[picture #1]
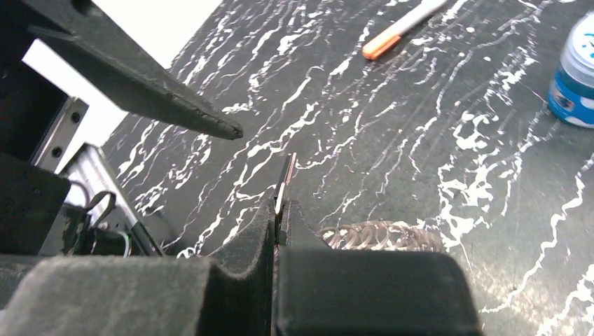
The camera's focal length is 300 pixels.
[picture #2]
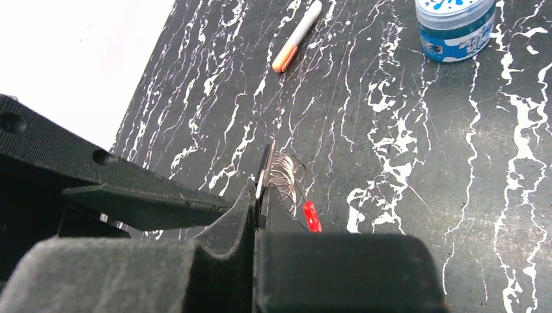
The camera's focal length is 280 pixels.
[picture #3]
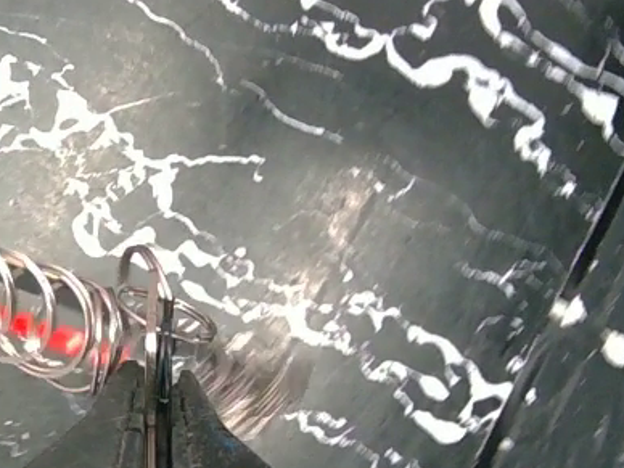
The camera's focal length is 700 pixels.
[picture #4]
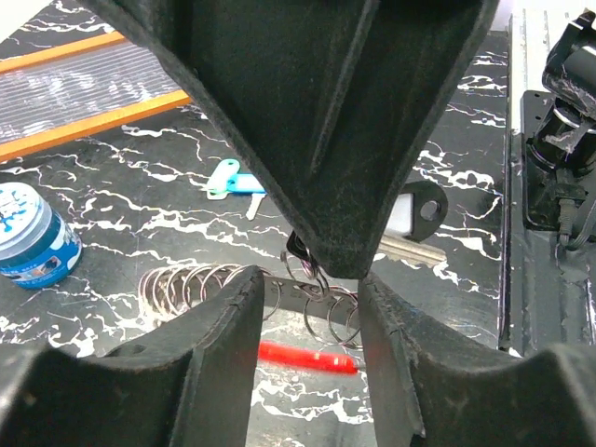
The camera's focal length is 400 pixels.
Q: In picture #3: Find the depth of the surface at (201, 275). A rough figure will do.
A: The surface at (201, 275) is at a depth of 31 centimeters.
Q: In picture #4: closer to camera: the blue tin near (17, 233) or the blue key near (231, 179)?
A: When the blue tin near (17, 233) and the blue key near (231, 179) are compared by distance to the camera, the closer is the blue tin.
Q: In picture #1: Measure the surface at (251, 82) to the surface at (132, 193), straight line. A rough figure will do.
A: The direct distance between the surface at (251, 82) and the surface at (132, 193) works out to 27 centimeters.
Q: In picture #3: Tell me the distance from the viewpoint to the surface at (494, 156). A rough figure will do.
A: From where the picture was taken, the surface at (494, 156) is about 36 centimeters away.
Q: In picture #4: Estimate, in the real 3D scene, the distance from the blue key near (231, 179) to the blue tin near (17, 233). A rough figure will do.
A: Taking depth into account, the blue key near (231, 179) and the blue tin near (17, 233) are 18 centimeters apart.
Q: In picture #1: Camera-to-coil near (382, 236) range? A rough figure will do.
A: The coil near (382, 236) sits 29 centimeters from the camera.
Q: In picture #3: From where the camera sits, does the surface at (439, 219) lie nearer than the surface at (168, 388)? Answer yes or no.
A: No.
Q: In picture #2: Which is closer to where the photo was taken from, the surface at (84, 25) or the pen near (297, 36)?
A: In the comparison between the surface at (84, 25) and the pen near (297, 36), the closer to the camera is the pen near (297, 36).
